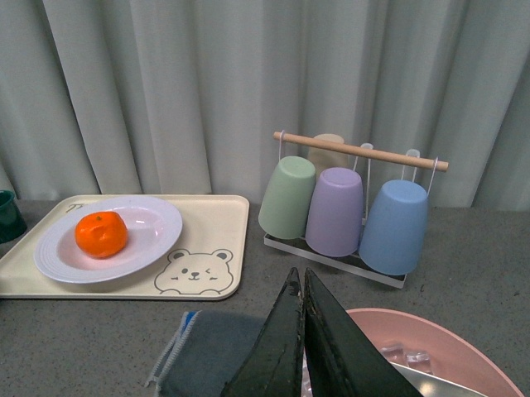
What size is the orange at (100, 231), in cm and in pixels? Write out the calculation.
Physical span ≈ 7.2 cm
Edges: (94, 213), (108, 256)
Apparent span = sqrt((108 - 94)^2 + (256 - 213)^2) = 45 px
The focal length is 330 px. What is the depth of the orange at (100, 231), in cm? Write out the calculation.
Distance from the camera = focal length * physical span / apparent span = 330 * 7.2 / 45 = 52.8 cm
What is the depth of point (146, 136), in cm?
62.2
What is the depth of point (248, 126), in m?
0.595
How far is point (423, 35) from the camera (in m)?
0.519
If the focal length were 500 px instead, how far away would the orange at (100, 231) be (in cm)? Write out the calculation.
Distance from the camera = focal length * physical span / apparent span = 500 * 7.2 / 45 = 80.0 cm
